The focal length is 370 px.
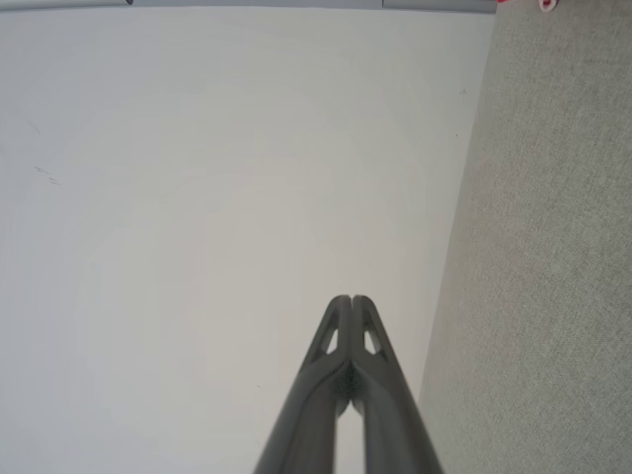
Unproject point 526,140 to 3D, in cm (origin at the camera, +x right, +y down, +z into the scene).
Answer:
(14.0, -6.5, 23.4)

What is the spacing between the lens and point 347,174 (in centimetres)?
59.0

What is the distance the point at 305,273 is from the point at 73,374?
0.519 metres

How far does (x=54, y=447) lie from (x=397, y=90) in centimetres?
103.6

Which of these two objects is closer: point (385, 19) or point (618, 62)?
point (618, 62)

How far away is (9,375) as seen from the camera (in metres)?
0.763

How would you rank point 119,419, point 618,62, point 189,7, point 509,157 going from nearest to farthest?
point 618,62 < point 509,157 < point 189,7 < point 119,419

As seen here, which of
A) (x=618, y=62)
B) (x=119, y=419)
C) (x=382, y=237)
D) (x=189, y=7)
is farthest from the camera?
(x=119, y=419)

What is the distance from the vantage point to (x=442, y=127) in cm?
56.7

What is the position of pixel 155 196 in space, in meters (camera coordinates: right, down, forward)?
(-0.253, -0.064, 0.611)

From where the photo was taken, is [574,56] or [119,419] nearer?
[574,56]

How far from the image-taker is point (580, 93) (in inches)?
7.11

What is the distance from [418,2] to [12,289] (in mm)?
815

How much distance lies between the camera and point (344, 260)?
65.0cm

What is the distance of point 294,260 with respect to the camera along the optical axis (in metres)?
0.649

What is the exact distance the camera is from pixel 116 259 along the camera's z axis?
0.659 meters

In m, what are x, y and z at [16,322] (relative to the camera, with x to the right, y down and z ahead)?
(-0.550, 0.159, 0.711)

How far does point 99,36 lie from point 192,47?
0.394 ft

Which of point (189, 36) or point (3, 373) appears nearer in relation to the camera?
point (189, 36)

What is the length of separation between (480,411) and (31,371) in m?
0.850

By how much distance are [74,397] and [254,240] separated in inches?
21.02

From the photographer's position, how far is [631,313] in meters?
0.143

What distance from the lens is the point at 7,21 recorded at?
19.66 inches
